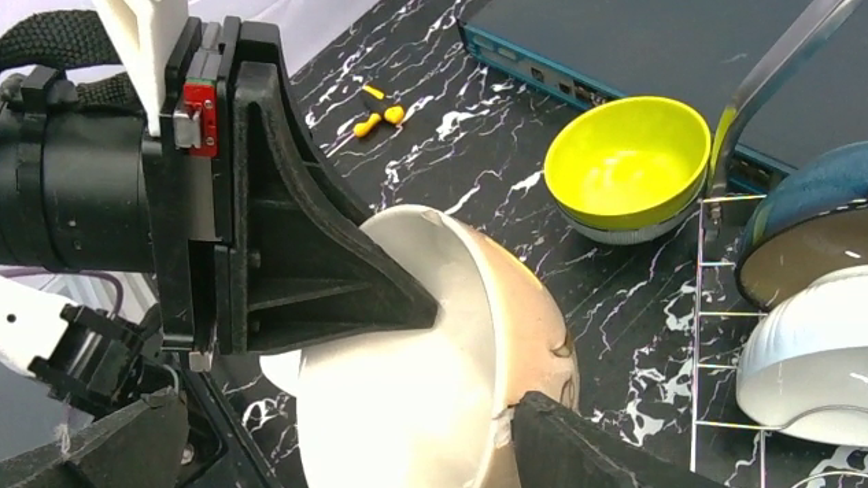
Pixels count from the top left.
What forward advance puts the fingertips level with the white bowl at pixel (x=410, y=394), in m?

About 0.052 m.

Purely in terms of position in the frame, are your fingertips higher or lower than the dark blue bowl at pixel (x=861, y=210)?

In the frame, the fingertips appear lower than the dark blue bowl at pixel (x=861, y=210).

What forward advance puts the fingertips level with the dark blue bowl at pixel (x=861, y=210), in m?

About 0.138 m.

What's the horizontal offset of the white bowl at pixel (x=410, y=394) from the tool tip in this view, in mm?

Maybe 22 mm right.

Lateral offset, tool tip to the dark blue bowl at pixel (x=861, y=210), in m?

0.240 m right, more or less.

